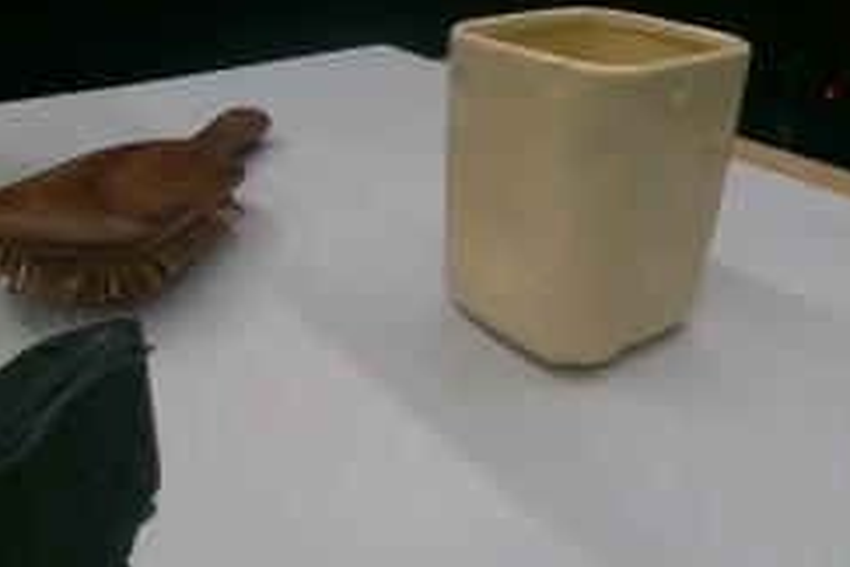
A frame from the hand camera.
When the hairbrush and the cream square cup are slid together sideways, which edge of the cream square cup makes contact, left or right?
left
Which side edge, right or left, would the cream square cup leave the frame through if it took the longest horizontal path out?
left
